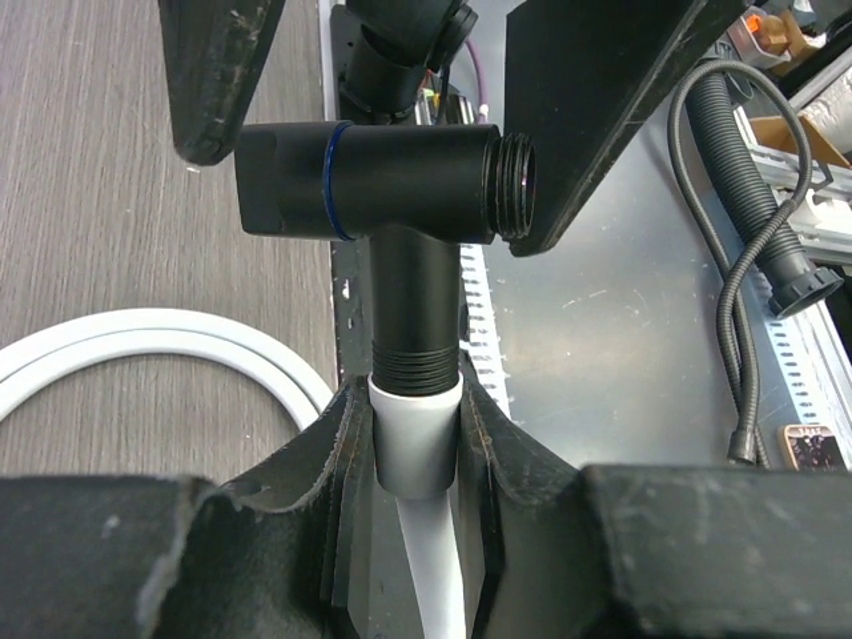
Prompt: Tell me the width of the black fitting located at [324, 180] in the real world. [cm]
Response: 2.0 cm

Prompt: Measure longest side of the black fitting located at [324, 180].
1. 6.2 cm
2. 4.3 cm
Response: 1

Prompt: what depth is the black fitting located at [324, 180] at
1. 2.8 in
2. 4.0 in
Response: 2

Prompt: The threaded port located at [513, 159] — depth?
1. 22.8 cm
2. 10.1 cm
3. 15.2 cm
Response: 2

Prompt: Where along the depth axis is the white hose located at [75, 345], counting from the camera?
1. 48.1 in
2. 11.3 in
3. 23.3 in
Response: 2

